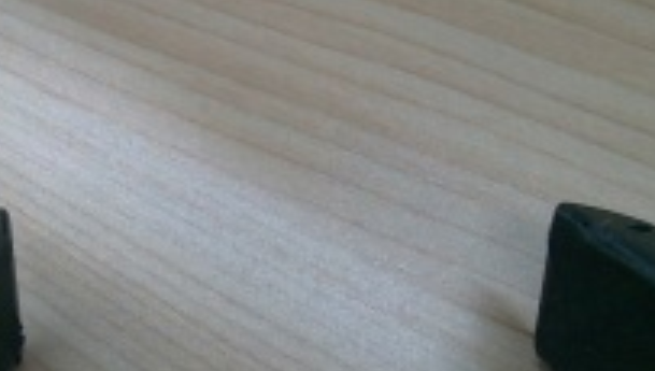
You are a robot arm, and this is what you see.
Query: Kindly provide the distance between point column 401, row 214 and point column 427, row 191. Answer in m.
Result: 0.006 m
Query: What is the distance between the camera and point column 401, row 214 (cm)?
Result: 11.6 cm
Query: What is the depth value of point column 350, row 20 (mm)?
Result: 135 mm
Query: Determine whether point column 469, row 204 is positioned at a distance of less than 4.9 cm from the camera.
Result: Nope
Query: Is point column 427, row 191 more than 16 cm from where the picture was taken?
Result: Nope
